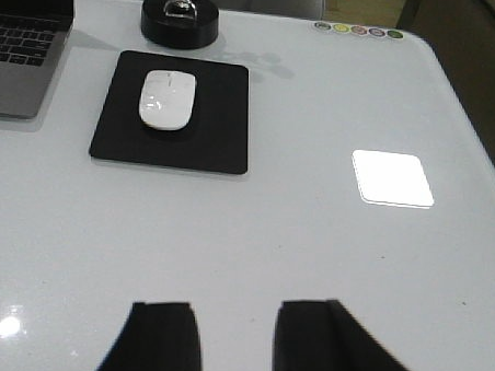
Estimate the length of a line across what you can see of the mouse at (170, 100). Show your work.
Real size ≈ 5.9 cm
Edges: (140, 96), (193, 103)
Apparent size = √((193 − 140)² + (103 − 96)²) = 53 px
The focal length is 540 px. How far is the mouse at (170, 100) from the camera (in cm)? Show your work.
Distance = focal length × real size ÷ apparent size = 540 × 5.9 ÷ 53 = 60.1 cm
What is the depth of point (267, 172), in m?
0.565
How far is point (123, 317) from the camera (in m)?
0.425
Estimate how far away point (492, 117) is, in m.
1.215
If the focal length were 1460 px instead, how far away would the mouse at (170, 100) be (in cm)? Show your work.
Distance = focal length × real size ÷ apparent size = 1460 × 5.9 ÷ 53 = 162.5 cm
